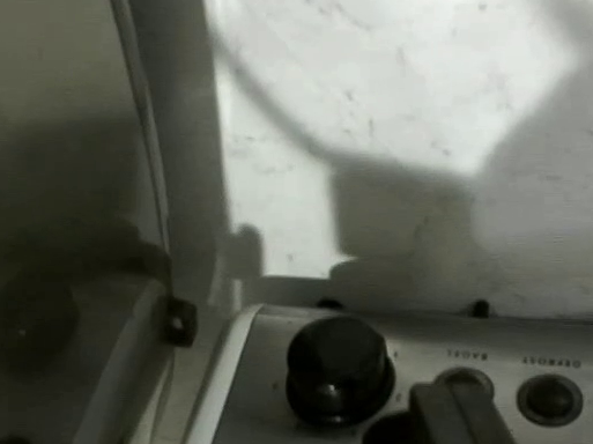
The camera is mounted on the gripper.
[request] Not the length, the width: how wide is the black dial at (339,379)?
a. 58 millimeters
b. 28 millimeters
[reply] b.
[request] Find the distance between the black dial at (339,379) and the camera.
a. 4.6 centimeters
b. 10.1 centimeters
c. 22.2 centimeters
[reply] c.
